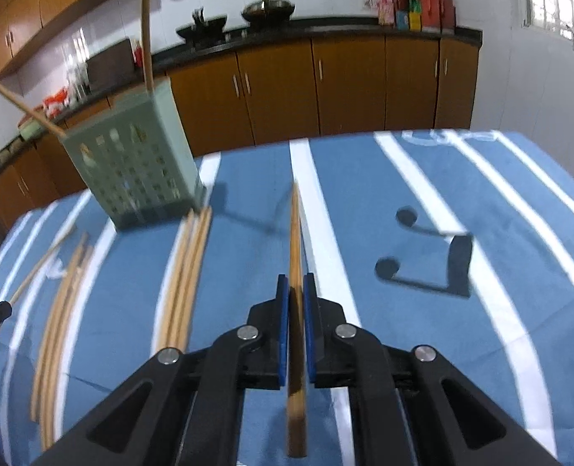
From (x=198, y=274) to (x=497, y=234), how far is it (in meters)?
0.292

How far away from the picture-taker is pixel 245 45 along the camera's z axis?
99.0 cm

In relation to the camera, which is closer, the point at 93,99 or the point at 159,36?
the point at 93,99

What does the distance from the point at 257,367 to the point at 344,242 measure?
0.549 ft

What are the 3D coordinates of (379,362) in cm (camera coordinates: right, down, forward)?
(2.6, 3.7, 6.4)

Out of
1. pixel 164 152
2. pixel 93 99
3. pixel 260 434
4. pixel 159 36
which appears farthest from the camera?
pixel 159 36

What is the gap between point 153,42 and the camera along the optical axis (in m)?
1.241

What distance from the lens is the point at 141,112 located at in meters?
0.183

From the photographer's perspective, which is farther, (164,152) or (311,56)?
(311,56)

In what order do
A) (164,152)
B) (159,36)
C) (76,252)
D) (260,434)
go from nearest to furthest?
(260,434), (164,152), (76,252), (159,36)

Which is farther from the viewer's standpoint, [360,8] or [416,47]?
[360,8]

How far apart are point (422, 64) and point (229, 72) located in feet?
3.595

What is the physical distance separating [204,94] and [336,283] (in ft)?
4.224

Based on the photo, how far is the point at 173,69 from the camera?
100.5 centimetres

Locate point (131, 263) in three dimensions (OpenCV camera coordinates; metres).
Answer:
(-0.165, 0.034, 0.237)

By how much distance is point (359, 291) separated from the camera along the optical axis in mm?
186

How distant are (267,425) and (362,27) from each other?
161.7cm

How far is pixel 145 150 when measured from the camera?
21.3cm

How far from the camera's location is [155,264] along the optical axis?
0.761 feet

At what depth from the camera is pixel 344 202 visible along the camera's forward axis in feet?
0.849

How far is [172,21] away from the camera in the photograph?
3.833 ft

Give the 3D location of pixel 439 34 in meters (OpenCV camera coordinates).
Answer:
(0.893, -1.158, 0.969)

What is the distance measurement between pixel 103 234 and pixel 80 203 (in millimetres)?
157
